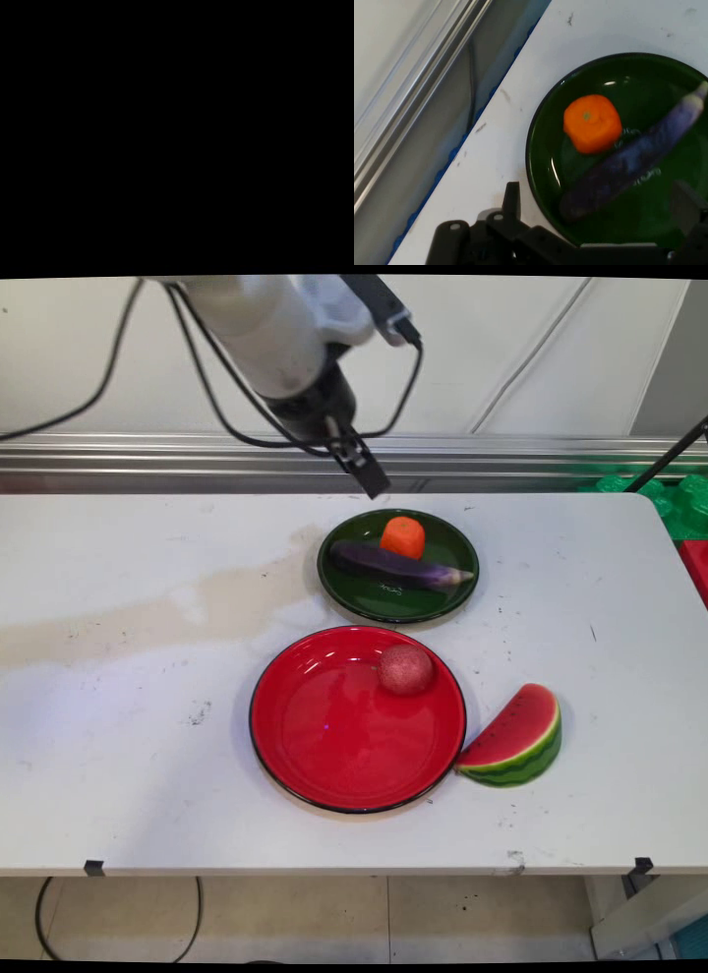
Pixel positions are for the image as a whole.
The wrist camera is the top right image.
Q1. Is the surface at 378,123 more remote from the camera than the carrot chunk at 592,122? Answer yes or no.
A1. Yes.

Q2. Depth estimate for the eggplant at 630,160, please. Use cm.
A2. 34.3 cm.

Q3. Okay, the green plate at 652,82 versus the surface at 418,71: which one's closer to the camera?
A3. The green plate at 652,82.

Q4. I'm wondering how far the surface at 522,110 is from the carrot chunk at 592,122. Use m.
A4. 0.109 m.

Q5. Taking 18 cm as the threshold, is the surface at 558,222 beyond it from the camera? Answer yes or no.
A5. Yes.

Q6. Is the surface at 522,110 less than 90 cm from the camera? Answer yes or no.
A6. Yes.

